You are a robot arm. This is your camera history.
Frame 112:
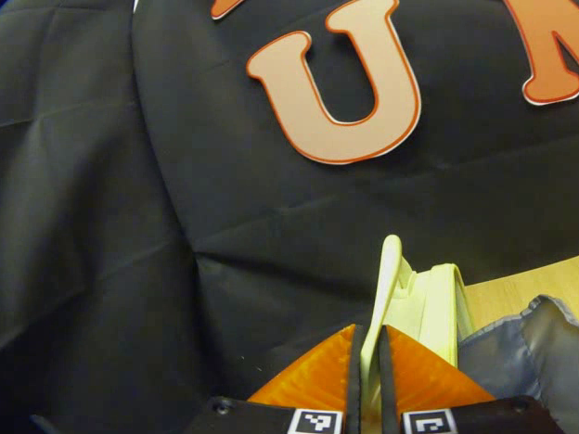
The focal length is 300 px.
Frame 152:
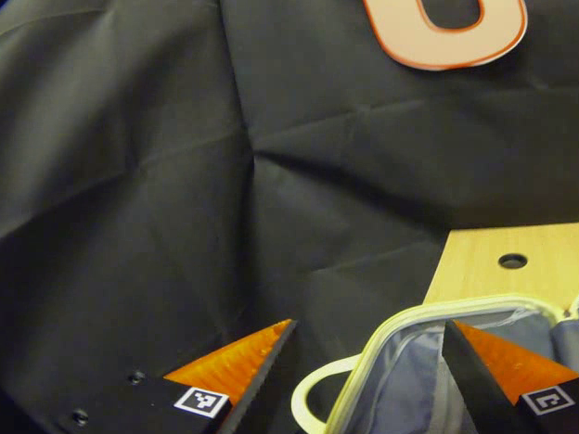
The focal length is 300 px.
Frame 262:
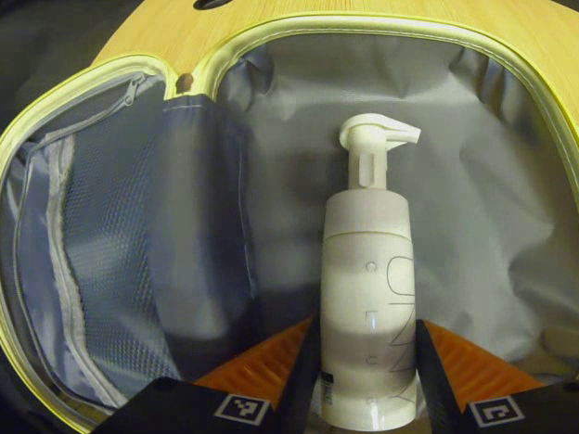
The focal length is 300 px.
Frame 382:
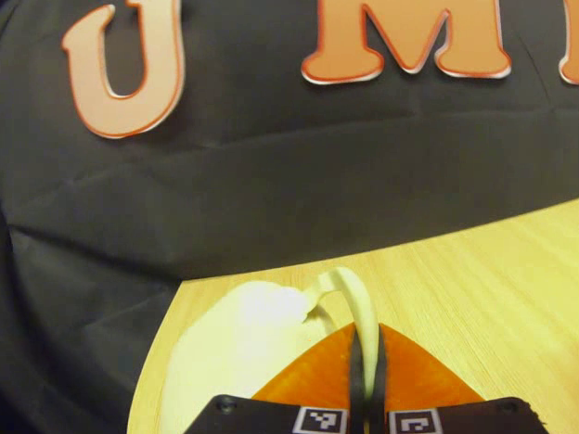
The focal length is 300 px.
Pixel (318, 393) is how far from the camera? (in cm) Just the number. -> 8.1
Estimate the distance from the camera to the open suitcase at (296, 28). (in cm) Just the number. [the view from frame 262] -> 15.8
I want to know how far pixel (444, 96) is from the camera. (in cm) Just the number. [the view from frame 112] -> 43.5
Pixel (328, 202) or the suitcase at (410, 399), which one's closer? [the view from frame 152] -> suitcase at (410, 399)
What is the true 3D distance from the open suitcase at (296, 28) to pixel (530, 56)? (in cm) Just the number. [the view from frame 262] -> 29.9
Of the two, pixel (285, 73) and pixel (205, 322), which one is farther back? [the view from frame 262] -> pixel (285, 73)
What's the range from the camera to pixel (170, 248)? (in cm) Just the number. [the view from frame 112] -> 76.0
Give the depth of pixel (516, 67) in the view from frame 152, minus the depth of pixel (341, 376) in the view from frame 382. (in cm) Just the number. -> 22.5
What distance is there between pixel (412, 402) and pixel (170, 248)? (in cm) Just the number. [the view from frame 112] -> 77.7
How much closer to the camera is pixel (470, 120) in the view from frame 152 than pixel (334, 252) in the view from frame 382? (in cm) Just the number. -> 19.4
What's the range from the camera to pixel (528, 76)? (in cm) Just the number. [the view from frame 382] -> 39.3
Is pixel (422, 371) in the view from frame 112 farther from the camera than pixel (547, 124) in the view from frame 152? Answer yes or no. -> no
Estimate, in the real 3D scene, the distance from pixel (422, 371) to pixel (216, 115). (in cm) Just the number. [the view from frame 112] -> 68.0
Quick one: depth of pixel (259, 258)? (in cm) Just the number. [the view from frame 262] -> 18.7
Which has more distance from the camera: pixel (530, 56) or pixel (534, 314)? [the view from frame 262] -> pixel (530, 56)
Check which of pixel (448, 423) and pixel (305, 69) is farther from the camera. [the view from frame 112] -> pixel (305, 69)
